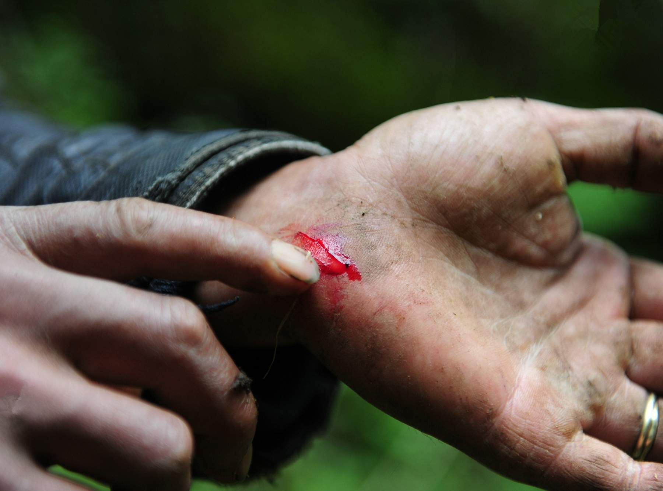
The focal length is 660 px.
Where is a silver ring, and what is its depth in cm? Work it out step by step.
Position in the image: (647, 428)
Edge pixels: (639, 460), (655, 394)
Apparent size = √((655 - 639)² + (460 - 394)²) = 68 px
Physical size ≈ 2.0 cm
Depth = focal length × physical size / apparent size = 660 × 2.0 / 68 = 19.4 cm
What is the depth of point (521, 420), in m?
0.185
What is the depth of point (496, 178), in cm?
20.7
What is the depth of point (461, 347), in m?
0.189
